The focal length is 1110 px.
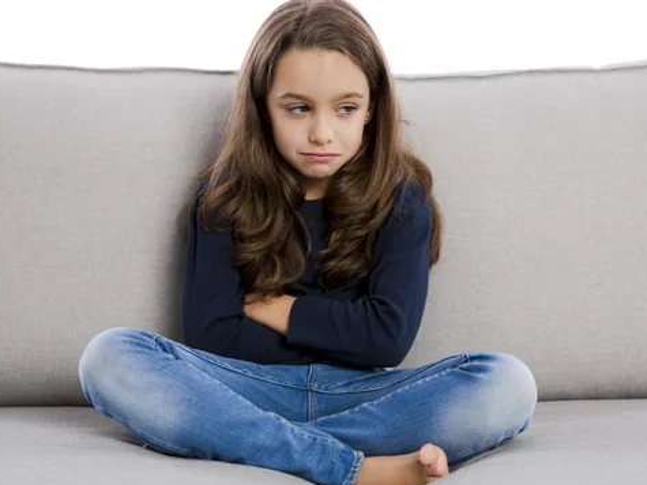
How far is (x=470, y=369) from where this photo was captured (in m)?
1.51

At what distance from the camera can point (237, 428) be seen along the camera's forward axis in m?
1.43

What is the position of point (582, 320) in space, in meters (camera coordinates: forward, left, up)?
(1.80, -0.42, -0.13)

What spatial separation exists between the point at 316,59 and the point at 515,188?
0.40 m

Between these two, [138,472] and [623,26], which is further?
[623,26]

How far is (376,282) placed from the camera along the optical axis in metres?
1.74

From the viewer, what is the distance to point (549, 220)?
1828 millimetres

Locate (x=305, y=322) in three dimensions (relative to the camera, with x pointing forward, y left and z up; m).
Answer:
(1.71, 0.03, -0.12)

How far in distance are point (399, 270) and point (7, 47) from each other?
4.61 feet

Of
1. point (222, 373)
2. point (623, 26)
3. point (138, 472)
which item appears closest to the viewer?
point (138, 472)

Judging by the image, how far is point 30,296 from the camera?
1.77m

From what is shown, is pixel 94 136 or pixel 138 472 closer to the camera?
pixel 138 472

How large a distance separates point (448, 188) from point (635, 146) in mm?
324

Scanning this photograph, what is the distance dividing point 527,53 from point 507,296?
110cm

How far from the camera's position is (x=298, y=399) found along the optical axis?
1644mm

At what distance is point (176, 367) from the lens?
148 cm

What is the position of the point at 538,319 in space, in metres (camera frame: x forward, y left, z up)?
(1.80, -0.35, -0.13)

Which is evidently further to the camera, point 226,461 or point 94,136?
point 94,136

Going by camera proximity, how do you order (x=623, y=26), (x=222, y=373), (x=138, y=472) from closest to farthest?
(x=138, y=472) → (x=222, y=373) → (x=623, y=26)

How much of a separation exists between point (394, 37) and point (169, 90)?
100 cm

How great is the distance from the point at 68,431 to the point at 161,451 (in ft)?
0.55

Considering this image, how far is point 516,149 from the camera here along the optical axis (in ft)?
6.09

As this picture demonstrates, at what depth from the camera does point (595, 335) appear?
1.80 metres
